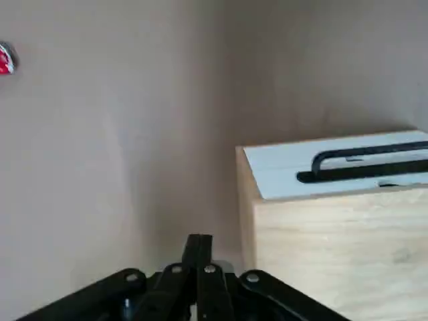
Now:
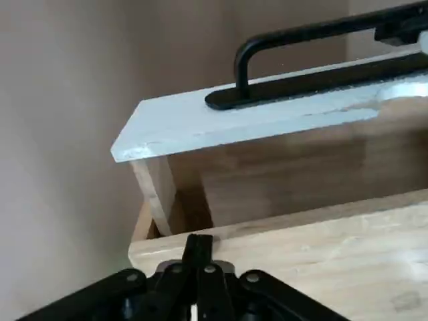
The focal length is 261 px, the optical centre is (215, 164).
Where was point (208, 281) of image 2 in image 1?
on the gripper
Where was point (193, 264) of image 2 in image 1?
on the gripper
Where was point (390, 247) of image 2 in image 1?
[394, 214]
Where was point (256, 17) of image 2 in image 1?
[308, 77]
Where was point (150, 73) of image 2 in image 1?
[232, 104]
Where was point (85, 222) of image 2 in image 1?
[153, 209]
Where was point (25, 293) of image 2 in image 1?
[82, 269]
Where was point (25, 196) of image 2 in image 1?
[114, 183]
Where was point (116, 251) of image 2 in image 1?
[170, 237]
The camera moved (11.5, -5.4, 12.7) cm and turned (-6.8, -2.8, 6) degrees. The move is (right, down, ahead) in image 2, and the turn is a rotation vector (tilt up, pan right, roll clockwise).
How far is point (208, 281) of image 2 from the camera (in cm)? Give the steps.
Match in image 1: it moves with the camera, so can't triangulate
Depth: about 9.8 cm
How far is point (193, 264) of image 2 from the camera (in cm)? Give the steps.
Match in image 1: it moves with the camera, so can't triangulate
Depth: about 11.8 cm
